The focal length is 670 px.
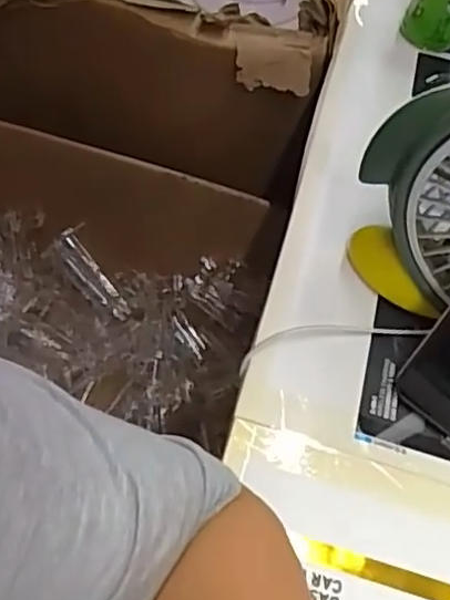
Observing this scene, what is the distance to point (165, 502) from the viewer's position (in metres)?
0.304

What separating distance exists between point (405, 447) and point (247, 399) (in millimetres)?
112

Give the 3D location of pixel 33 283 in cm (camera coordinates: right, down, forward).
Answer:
(-23.2, -2.0, 80.2)

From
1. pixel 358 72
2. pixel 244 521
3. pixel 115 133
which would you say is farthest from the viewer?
pixel 115 133

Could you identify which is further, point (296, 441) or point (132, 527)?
point (296, 441)

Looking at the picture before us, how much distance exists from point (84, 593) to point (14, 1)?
570 mm

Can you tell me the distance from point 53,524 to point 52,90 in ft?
2.457

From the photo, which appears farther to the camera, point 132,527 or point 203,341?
point 203,341

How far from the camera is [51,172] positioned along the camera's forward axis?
2.493 feet

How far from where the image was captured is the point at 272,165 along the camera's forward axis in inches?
32.00

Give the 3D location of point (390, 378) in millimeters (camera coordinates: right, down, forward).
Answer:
(120, 56, 495)

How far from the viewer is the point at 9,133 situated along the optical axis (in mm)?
747

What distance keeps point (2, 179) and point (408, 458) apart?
548 mm

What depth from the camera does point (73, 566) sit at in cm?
26.3

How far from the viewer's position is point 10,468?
24.0 centimetres

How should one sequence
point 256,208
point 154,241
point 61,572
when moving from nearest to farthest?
point 61,572
point 256,208
point 154,241

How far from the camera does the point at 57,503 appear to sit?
258mm

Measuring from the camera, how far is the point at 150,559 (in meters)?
0.296

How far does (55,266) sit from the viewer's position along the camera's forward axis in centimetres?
86.3

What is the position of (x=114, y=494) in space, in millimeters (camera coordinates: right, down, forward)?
(-46, 80, 280)

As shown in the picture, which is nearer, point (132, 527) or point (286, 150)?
point (132, 527)

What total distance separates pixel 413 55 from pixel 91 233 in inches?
17.04

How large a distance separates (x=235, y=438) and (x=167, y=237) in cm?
40.1
